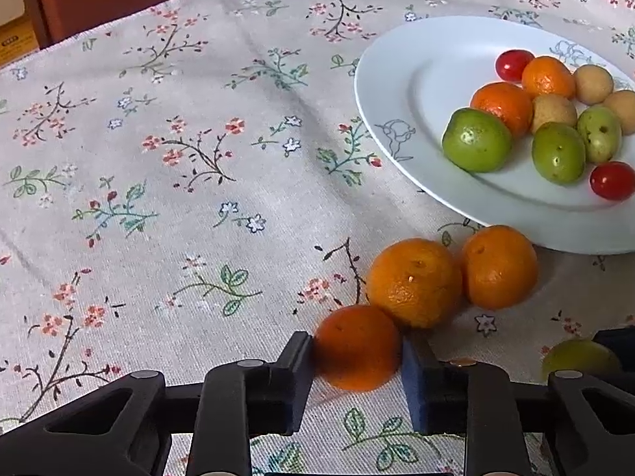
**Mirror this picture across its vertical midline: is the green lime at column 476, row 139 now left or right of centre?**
left

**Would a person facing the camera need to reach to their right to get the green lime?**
no

